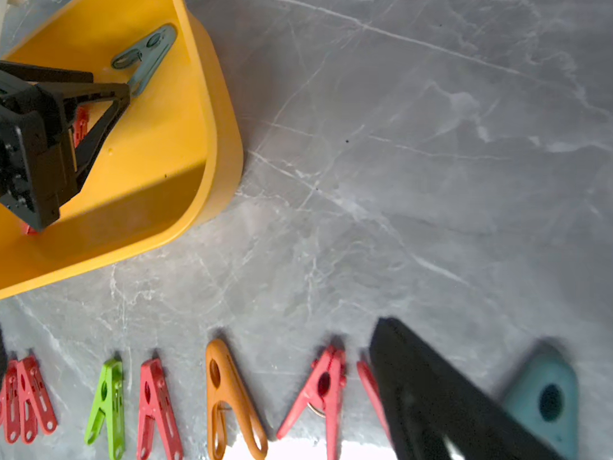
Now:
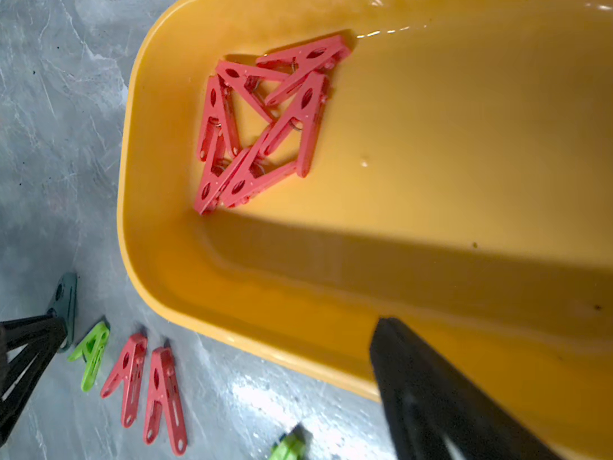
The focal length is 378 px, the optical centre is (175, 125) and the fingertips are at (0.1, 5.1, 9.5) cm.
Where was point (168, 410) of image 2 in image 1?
[35, 403]
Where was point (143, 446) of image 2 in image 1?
[26, 448]
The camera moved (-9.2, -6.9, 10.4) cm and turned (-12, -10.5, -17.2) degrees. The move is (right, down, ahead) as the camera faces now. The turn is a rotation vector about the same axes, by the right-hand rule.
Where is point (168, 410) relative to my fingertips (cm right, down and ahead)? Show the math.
Match in image 1: (35, 403)
Lens distortion: small
Without the rotation = (35, 403) rotated by (12, 10.5, 17.2) degrees = (67, 251)
Parallax in y = 251 − 410 = -159 px
Pixels from centre = 251 − 125 = 126 px
Depth = (focal length × move down − pixels from centre × move ahead) / parallax = (378 × (-6.9) − 126 × 10.4) / (-159) = (-2608.2 − 1310.4) / (-159) = -3918.6 / (-159) = 24.6 cm
Right of the camera ≈ -0.5 cm
Down from the camera ≈ 17.4 cm
Offset = (right, down, depth) − fingertips = (-0.5, 17.4, 24.6) − (0.1, 5.1, 9.5) = (-0.6, 12.3, 15.1) cm
Between the fingers? no
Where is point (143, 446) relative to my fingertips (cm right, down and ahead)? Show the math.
Match in image 1: (26, 448)
Lens distortion: small
Without the rotation = (26, 448) rotated by (12, 10.5, 17.2) degrees = (53, 280)
Parallax in y = 280 − 446 = -166 px
Pixels from centre = 280 − 125 = 155 px
Depth = (focal length × move down − pixels from centre × move ahead) / parallax = (378 × (-6.9) − 155 × 10.4) / (-166) = (-2608.2 − 1612) / (-166) = -4220.2 / (-166) = 25.4 cm
Right of the camera ≈ -2.2 cm
Down from the camera ≈ 20.3 cm
Offset = (right, down, depth) − fingertips = (-2.2, 20.3, 25.4) − (0.1, 5.1, 9.5) = (-2.3, 15.2, 15.9) cm
Between the fingers? no
